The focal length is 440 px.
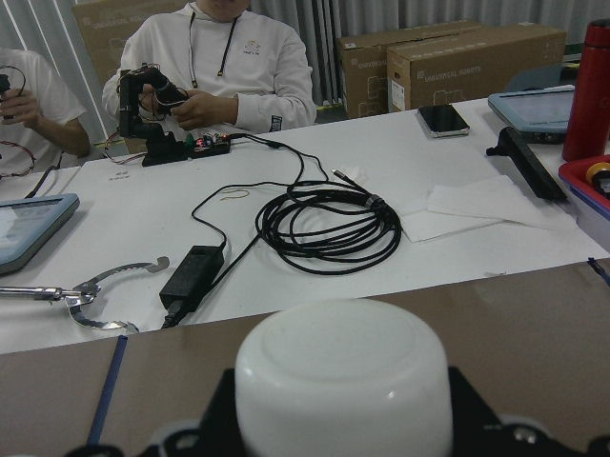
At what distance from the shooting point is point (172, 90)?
3.664 ft

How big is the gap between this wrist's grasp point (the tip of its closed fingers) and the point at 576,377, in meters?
0.282

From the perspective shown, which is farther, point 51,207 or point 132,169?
point 132,169

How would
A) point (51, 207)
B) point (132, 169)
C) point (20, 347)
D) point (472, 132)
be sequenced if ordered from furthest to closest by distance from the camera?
point (132, 169), point (472, 132), point (51, 207), point (20, 347)

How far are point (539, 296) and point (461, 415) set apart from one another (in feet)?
1.131

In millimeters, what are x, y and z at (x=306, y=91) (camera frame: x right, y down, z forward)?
(-2, -415, 1346)

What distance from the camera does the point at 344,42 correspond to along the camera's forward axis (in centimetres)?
289.6

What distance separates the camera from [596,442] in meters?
0.101

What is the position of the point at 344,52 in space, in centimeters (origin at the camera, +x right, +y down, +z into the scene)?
(23.3, -109.2, 275.2)

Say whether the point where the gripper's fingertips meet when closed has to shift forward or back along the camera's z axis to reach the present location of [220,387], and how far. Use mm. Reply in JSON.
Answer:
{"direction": "back", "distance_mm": 23}

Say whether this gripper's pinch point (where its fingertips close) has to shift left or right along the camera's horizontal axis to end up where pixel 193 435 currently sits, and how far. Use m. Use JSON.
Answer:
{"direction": "left", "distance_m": 0.040}

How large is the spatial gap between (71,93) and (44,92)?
0.381 feet

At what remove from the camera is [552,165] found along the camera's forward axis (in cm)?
76.3

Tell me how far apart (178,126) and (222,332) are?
889mm

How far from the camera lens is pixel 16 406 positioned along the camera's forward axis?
39.7 cm

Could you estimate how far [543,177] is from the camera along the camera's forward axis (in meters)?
0.686

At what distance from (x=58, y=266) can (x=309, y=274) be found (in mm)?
411

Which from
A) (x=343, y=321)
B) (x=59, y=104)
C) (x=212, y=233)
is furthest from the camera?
(x=59, y=104)

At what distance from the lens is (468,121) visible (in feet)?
3.167

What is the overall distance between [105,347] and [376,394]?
41.4 centimetres

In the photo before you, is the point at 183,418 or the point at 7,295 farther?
the point at 7,295

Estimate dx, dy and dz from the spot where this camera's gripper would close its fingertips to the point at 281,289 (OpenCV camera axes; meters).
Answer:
(-0.046, 0.025, 0.436)

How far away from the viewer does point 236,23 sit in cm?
128.5

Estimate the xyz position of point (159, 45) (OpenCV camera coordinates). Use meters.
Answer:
(-0.427, -0.532, 1.283)

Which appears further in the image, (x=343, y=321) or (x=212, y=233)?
(x=212, y=233)

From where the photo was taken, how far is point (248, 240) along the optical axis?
703 mm

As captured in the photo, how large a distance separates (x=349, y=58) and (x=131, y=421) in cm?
271.9
